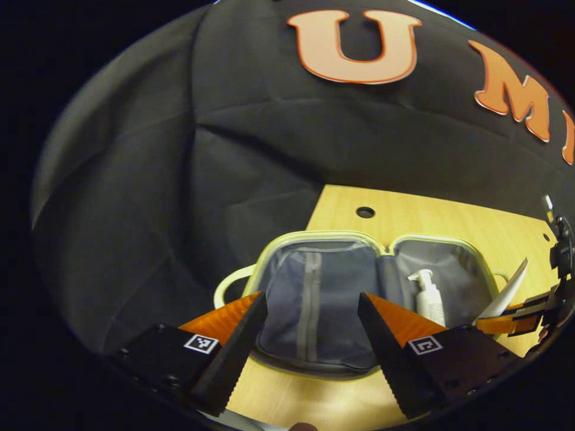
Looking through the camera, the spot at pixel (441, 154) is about 36.5 centimeters away.
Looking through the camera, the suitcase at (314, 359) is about 20.3 centimeters away.
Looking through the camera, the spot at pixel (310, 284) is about 31.7 centimeters away.
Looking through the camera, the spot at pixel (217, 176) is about 57.8 centimeters away.
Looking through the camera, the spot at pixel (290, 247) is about 37.2 centimeters away.
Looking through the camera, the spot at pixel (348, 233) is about 36.3 centimeters away.
